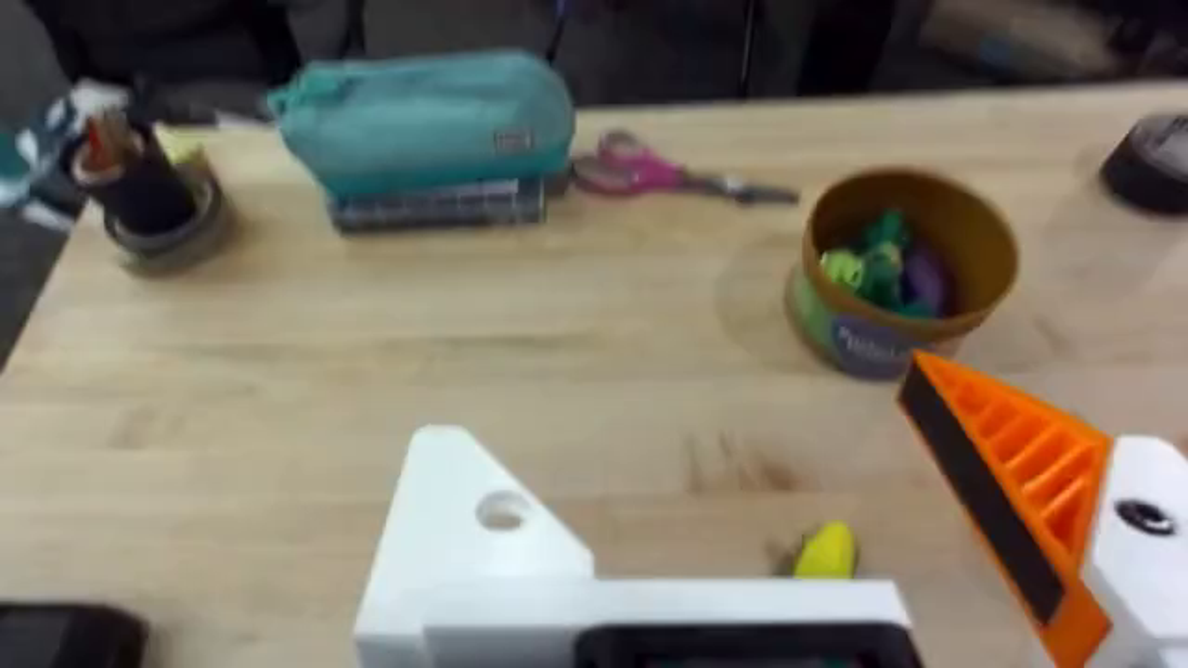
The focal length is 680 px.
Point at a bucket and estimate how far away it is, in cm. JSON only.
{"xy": [864, 336], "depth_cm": 45.2}
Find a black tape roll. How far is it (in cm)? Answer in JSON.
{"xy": [1144, 169], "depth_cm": 56.1}
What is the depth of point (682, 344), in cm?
53.2
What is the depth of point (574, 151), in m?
0.64
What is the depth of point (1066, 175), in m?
0.61
